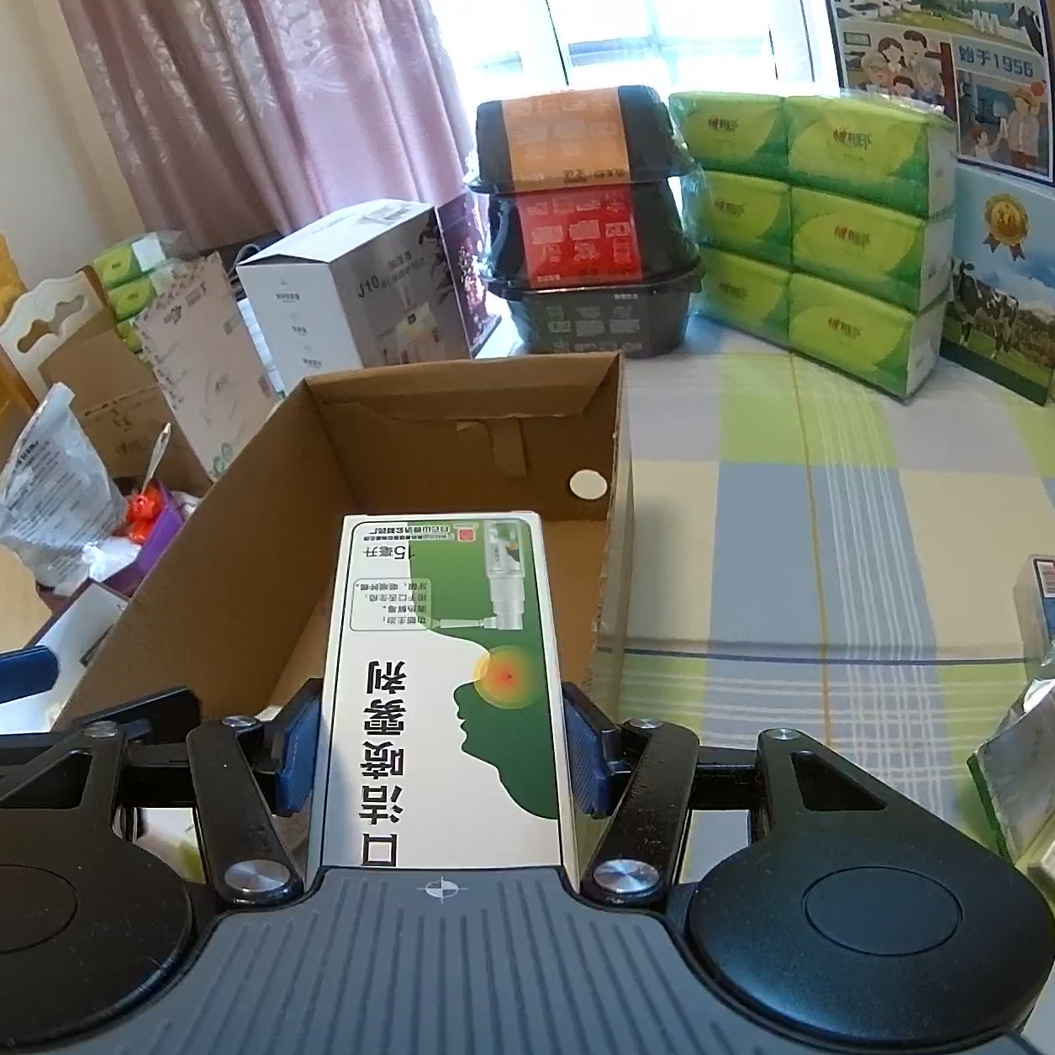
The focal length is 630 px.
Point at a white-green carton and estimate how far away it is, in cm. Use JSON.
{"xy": [440, 753], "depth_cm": 10.3}
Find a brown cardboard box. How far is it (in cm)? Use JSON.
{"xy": [229, 616], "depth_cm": 32.9}
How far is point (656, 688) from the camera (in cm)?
32.0
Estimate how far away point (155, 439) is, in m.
1.08
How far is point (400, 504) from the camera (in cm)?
44.6
